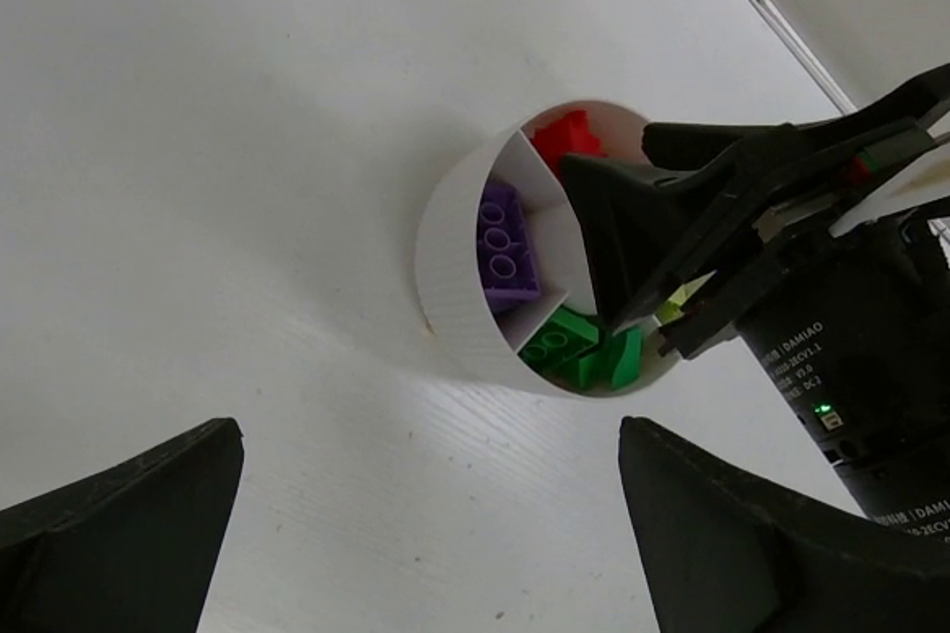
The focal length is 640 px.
Query: Give a pixel on the purple brick, and its distance along the optical axis in cm.
Result: <503, 246>, 31.4cm
